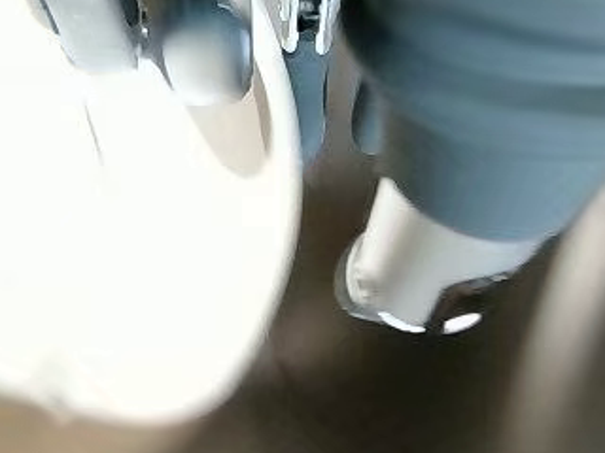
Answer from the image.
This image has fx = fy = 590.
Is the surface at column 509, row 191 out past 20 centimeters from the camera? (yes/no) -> No.
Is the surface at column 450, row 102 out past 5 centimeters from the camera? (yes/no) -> Yes.
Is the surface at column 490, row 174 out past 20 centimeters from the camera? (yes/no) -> No.
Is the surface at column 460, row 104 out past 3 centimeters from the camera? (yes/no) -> Yes.
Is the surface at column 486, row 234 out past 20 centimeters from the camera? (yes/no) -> No.
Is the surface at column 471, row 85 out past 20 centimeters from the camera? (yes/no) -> No.
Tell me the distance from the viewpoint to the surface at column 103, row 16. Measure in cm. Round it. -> 10 centimeters.
